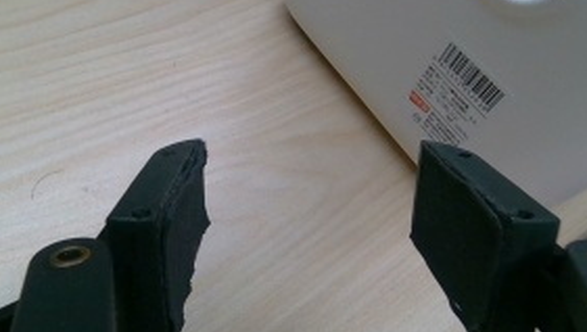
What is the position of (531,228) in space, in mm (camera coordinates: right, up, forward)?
(37, -10, 71)

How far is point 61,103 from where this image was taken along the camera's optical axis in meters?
0.17

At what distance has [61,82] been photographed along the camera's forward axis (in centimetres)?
18.0

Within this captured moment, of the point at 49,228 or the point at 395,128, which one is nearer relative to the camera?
the point at 49,228

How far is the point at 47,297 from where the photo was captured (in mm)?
60

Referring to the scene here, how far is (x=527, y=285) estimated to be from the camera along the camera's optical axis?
0.07m

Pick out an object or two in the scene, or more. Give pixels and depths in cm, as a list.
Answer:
- barcode label (458, 92): 15.1 cm

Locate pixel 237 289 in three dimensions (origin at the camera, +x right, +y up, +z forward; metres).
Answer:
(-0.019, -0.041, 0.153)

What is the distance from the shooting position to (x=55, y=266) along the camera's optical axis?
66mm

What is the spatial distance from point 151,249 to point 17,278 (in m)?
0.09

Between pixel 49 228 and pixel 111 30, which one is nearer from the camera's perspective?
pixel 49 228

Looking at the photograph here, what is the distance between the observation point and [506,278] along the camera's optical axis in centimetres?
7.4

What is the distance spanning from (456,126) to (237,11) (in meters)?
0.13

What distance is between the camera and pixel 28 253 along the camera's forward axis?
14.2cm

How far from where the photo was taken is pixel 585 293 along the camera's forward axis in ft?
0.20

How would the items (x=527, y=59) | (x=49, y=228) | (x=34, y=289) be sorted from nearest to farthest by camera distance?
(x=34, y=289) → (x=527, y=59) → (x=49, y=228)

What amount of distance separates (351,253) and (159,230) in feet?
0.36

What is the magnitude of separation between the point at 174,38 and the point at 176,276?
0.509 ft
